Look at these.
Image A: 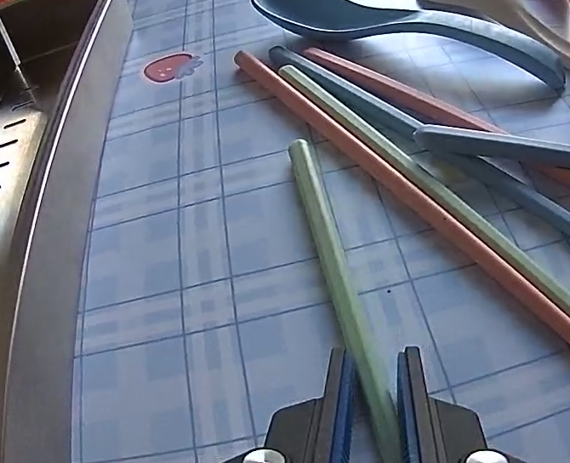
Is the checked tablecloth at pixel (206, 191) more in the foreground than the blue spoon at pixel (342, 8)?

yes

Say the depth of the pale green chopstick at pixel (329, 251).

15.0 cm

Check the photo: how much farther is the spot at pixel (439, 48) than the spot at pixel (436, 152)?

4.5 cm

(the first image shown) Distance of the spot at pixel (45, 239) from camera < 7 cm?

no

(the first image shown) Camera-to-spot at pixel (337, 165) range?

17.8 cm

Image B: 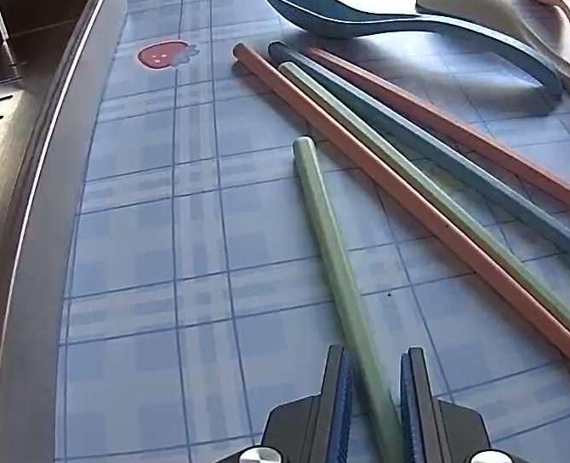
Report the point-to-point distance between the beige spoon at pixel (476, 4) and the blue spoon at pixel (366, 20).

5.6 cm

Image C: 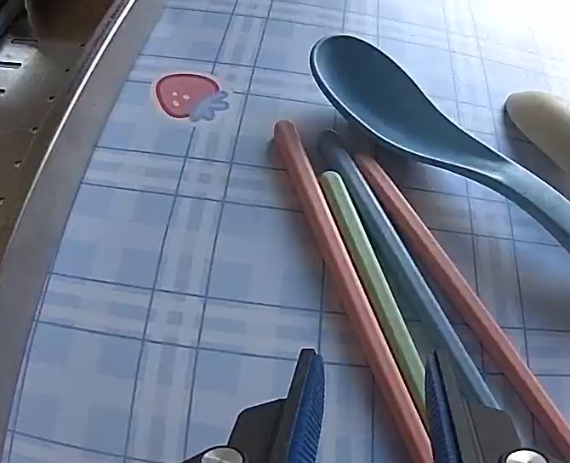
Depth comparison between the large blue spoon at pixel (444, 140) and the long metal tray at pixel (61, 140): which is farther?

the large blue spoon

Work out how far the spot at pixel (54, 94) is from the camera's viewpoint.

18.7 cm

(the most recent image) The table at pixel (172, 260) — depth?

15.8 cm

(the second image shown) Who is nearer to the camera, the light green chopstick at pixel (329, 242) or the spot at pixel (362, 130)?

the light green chopstick at pixel (329, 242)

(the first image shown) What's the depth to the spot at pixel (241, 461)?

8.1 cm

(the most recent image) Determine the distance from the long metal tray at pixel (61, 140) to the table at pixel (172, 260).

4.9 cm

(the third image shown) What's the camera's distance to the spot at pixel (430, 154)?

17.3 cm

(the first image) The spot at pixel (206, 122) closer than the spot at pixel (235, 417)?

no

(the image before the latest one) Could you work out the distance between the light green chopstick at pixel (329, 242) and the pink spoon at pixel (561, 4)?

17.9 cm

